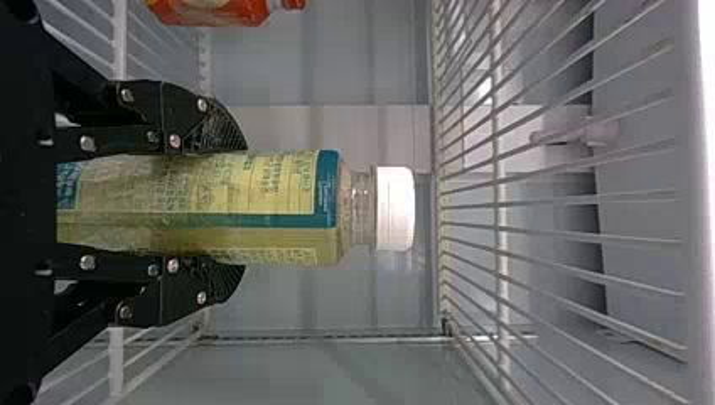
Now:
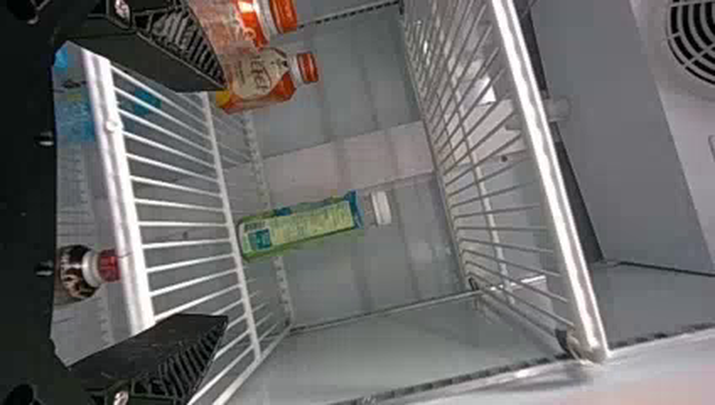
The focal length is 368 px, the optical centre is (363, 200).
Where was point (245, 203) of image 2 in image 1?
hidden
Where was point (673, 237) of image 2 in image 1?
out of view
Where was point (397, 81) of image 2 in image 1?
[409, 48]
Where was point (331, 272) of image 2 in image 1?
[270, 270]
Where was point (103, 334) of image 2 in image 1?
out of view
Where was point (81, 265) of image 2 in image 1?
out of view
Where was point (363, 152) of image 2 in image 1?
[345, 128]
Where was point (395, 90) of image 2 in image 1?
[404, 59]
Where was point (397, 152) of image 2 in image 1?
[388, 138]
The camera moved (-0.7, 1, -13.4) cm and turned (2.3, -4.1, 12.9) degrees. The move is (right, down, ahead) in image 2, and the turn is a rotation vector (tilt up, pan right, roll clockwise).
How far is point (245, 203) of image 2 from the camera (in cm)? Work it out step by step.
Same point in image 1: hidden, so can't triangulate
Estimated depth ≈ 57.3 cm
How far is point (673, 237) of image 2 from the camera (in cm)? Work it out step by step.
Same point in image 1: out of view, so can't triangulate
Estimated depth ≈ 39.9 cm
